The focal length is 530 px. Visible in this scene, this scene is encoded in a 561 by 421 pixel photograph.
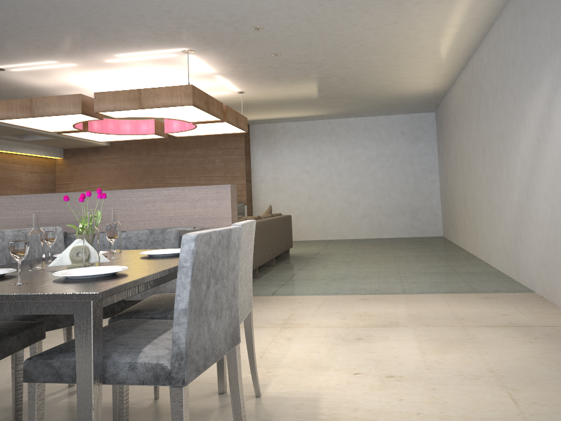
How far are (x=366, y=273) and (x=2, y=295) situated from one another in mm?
4889

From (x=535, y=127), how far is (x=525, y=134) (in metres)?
0.28

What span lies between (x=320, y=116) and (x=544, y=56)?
702 cm

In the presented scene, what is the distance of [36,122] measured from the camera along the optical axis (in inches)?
250

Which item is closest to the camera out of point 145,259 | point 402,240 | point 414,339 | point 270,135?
point 145,259

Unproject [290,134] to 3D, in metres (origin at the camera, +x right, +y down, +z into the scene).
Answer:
(0.22, -1.62, 11.15)

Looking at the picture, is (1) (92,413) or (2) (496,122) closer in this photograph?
(1) (92,413)

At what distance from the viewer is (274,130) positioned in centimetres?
1121

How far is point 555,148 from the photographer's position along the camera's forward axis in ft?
11.9

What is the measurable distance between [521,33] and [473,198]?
3.10 metres

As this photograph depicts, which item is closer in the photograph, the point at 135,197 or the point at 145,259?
the point at 145,259

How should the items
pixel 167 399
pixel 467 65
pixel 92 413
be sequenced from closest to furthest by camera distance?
pixel 92 413, pixel 167 399, pixel 467 65

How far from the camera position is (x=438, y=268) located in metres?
6.04

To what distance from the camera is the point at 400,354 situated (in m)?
2.88

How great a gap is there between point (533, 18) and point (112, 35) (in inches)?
146

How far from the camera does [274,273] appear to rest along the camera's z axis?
6.27m

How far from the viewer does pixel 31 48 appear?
17.5 feet

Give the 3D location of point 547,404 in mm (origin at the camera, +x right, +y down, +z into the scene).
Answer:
(1041, 752, 2133)

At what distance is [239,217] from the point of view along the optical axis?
19.9ft

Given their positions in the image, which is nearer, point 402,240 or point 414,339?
point 414,339

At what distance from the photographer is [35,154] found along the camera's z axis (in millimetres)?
10615

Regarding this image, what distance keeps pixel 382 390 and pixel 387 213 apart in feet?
28.4

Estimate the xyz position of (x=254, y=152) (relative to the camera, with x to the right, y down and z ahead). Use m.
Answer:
(-0.57, -1.25, 11.30)
